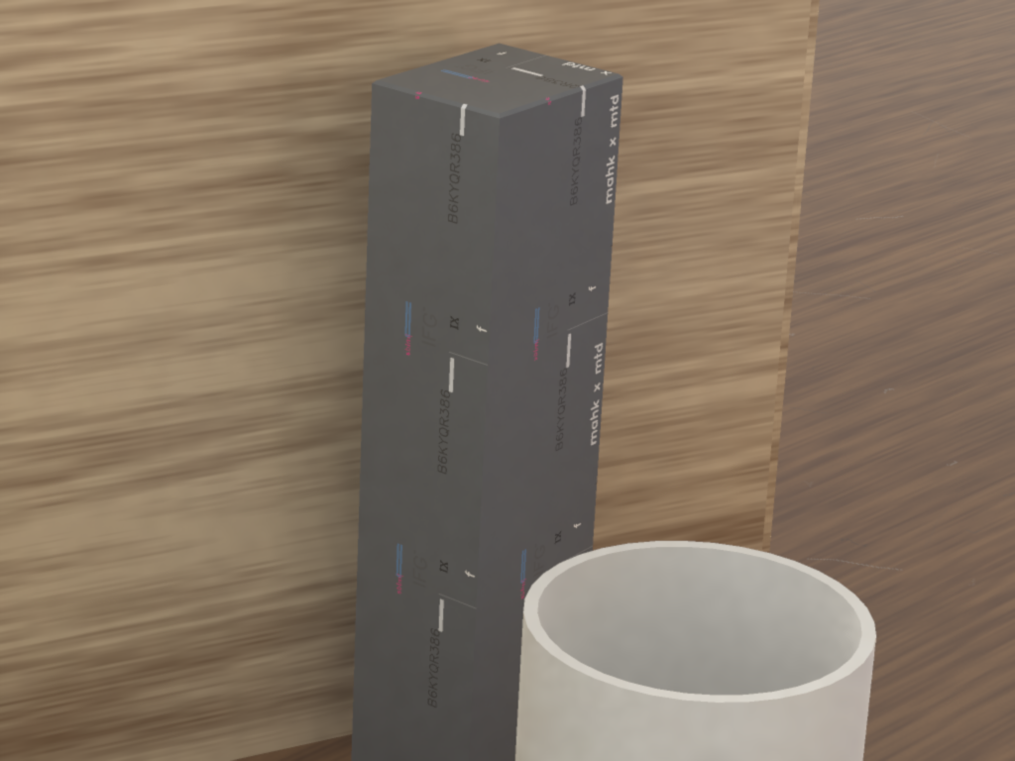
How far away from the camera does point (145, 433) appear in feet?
2.30

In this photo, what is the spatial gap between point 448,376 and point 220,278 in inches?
2.53

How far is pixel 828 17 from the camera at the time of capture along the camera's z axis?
1472 millimetres

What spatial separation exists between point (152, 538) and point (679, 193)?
0.539 ft

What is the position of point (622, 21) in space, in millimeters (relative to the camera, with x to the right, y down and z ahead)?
(29, -90, 723)

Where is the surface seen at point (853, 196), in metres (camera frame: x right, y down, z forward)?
(0.145, -0.077, 1.203)

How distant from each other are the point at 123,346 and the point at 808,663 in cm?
18.0

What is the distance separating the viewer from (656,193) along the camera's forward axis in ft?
2.45

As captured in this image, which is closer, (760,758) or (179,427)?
(760,758)

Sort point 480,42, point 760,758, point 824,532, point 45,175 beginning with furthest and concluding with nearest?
point 824,532, point 480,42, point 45,175, point 760,758

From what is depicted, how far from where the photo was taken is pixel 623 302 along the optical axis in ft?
2.48

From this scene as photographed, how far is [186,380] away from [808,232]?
0.50 metres

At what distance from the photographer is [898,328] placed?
106.2 centimetres

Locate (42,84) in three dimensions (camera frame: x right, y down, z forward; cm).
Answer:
(-10.6, -6.7, 65.4)

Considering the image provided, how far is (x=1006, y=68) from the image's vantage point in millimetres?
1398

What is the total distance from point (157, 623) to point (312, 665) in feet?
0.16

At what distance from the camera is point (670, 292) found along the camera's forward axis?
761 millimetres

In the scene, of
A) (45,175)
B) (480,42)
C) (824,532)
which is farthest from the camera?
(824,532)

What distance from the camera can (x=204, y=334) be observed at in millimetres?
698

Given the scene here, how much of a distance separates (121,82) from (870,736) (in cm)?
27.3

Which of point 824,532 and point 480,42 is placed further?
point 824,532

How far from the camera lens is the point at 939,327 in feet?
3.50
